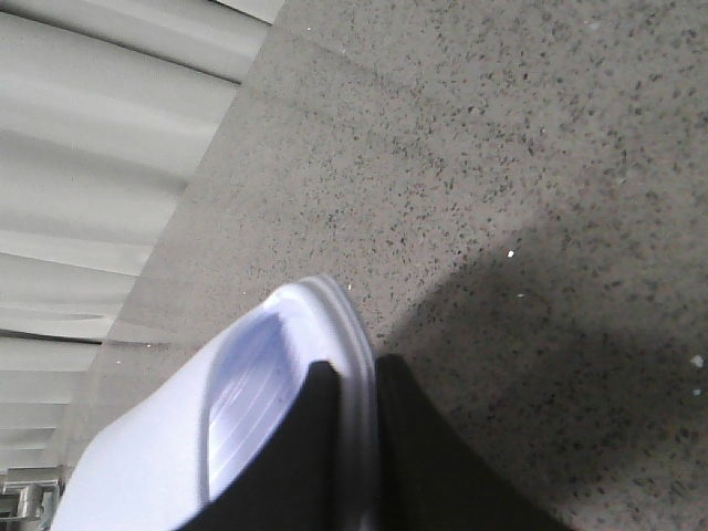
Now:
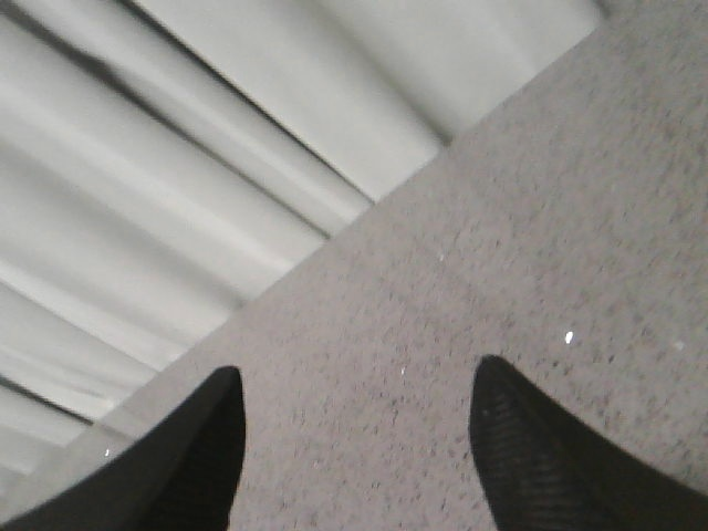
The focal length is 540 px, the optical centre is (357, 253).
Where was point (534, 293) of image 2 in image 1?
[436, 45]
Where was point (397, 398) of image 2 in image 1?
[333, 213]
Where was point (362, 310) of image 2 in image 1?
[285, 141]
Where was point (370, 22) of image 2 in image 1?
out of view
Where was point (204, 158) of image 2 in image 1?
[64, 30]
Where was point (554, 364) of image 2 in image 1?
[466, 112]
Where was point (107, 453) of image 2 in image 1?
[119, 362]
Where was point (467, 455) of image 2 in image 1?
[404, 238]
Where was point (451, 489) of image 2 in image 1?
[395, 276]
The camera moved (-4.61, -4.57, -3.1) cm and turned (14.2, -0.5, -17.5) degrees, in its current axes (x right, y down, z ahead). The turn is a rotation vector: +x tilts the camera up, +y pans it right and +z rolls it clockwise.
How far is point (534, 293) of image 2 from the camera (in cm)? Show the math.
Same point in image 1: (436, 45)
Lens distortion: small
Corrected for the turn = (436, 45) rotated by (-14.2, 0.5, 17.5) degrees = (472, 217)
Shift in y = 217 − 293 = -76 px
Pixels from centre = 217 − 253 = -36 px
Depth = (focal length × move down − pixels from centre × move ahead) ÷ shift = (540 × (-4.57) − (-36) × (-3.1)) ÷ (-76) = (-2467.8 − 111.6) ÷ (-76) = -2579.4 ÷ (-76) = 33.9 cm
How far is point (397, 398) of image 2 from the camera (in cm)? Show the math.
Same point in image 1: (333, 213)
Lens distortion: small
Corrected for the turn = (333, 213) rotated by (-14.2, 0.5, 17.5) degrees = (330, 341)
Shift in x = 330 − 397 = -67 px
Pixels from centre = 330 − 357 = -27 px
Depth = (focal length × move right − pixels from centre × move ahead) ÷ shift = (540 × (-4.61) − (-27) × (-3.1)) ÷ (-67) = (-2489.4 − 83.7) ÷ (-67) = -2573.1 ÷ (-67) = 38.4 cm
